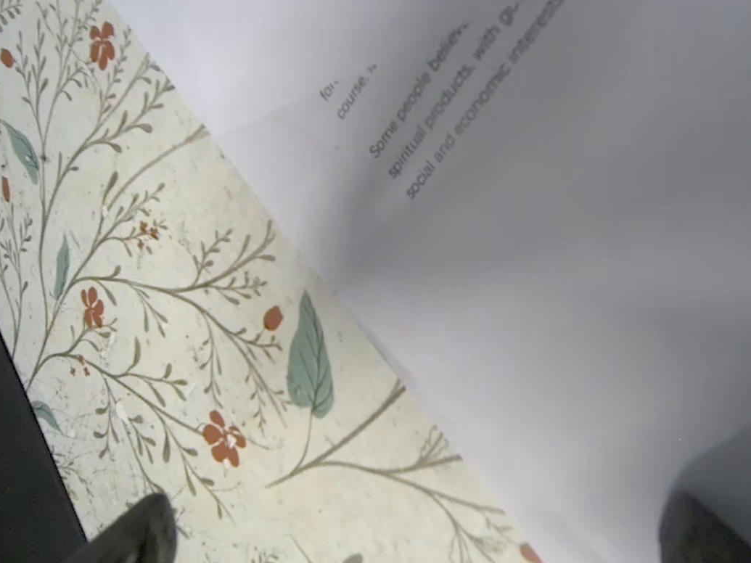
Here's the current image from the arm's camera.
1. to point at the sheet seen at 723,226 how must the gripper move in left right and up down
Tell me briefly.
Roughly 53 millimetres right and 53 millimetres up.
